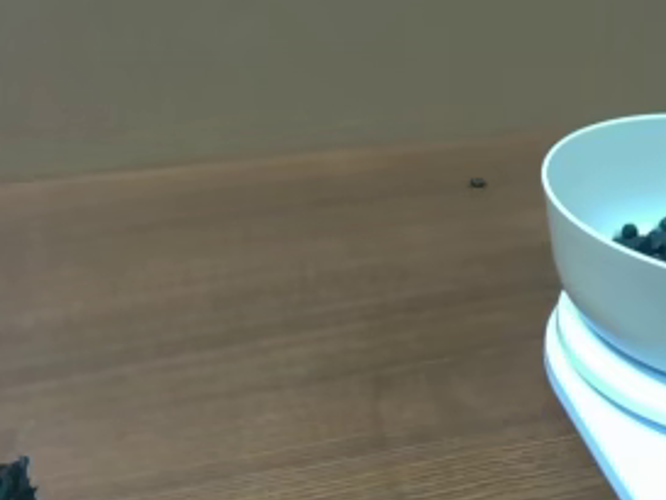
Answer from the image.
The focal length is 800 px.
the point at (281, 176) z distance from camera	583 mm
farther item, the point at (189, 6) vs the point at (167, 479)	the point at (189, 6)
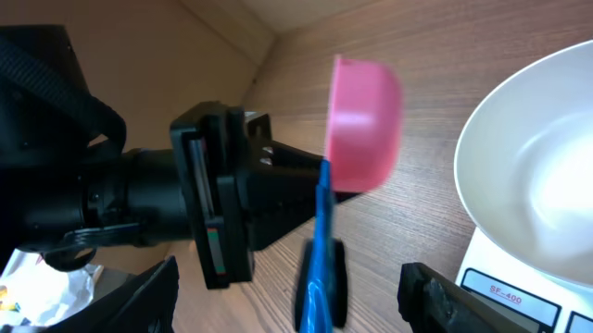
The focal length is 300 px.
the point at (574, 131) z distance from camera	239 mm
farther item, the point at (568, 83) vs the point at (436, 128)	the point at (436, 128)
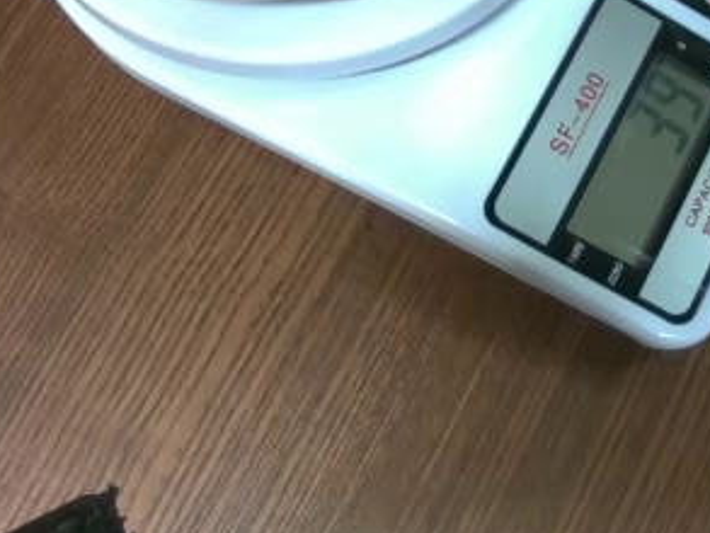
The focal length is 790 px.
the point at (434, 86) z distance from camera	185 mm
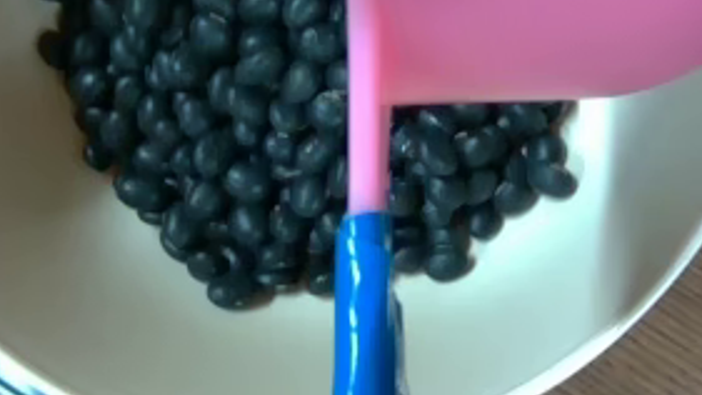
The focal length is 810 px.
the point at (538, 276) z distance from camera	172 mm
